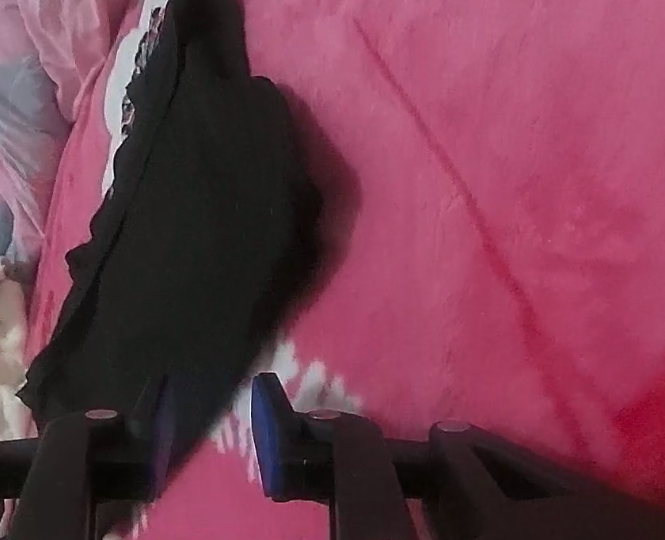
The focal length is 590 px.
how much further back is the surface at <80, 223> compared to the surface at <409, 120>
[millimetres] 413 millimetres.
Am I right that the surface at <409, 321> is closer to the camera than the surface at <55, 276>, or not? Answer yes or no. Yes.
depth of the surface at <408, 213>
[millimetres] 148 millimetres.
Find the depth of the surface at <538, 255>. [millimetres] 114 millimetres.
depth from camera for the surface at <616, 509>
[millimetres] 68 millimetres.
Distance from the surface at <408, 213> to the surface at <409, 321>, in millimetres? 27 millimetres.
